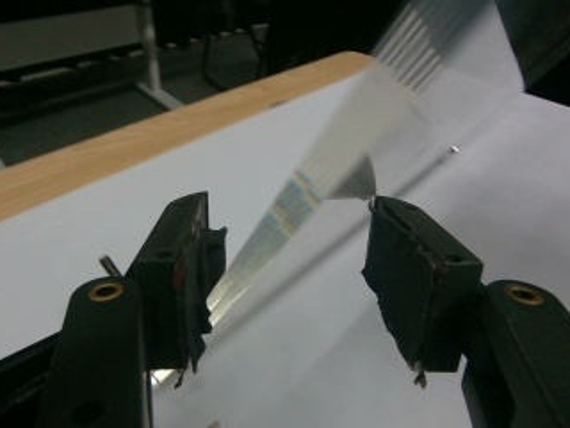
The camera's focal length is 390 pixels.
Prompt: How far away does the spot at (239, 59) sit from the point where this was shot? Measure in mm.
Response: 2317 mm.

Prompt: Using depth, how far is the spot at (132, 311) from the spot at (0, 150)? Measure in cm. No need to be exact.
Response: 169 cm.

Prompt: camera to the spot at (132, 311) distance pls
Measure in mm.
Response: 65 mm.

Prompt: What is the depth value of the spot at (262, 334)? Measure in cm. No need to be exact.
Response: 21 cm.

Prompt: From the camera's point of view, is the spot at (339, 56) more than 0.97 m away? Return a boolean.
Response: False

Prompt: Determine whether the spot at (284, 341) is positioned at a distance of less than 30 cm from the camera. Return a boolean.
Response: True

